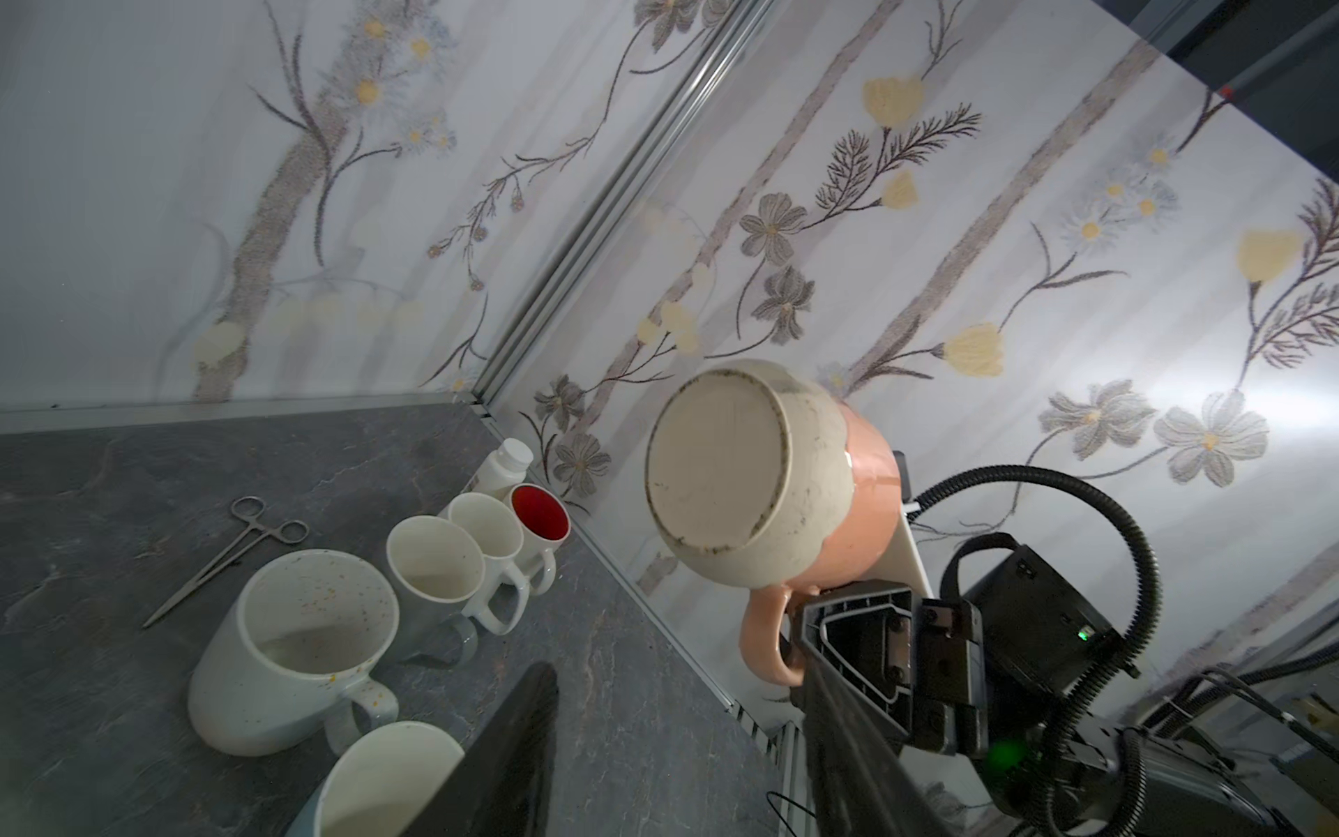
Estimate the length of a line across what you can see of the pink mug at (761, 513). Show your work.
Physical size: about 10.5 cm
Endpoints: (649, 441), (859, 577)
Apparent size = sqrt((859 - 649)^2 + (577 - 441)^2) = 250 px
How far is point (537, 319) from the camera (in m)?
0.797
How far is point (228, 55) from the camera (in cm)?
33.2
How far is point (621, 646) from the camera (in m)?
0.605
